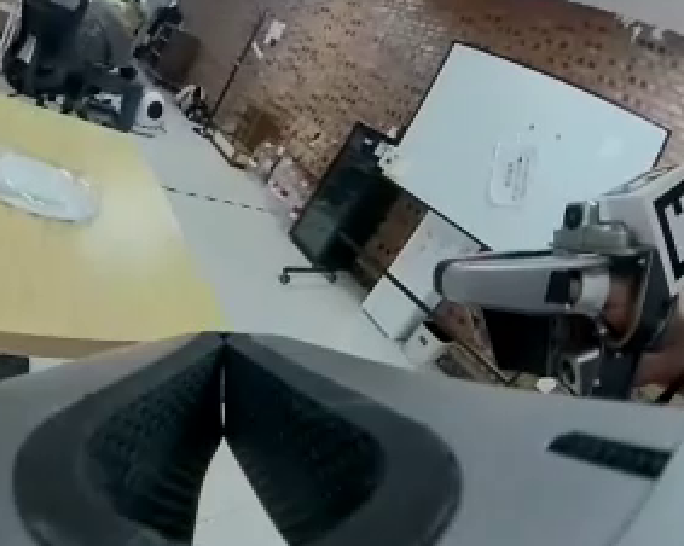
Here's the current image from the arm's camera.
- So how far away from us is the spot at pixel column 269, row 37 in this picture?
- Depth: 371 cm.
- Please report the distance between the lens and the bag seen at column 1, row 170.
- About 32 cm from the camera.
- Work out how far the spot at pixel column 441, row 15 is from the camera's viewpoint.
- About 253 cm.
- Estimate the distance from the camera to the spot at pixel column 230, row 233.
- 230 cm or so.
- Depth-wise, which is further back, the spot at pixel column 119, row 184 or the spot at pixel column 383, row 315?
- The spot at pixel column 383, row 315 is farther.
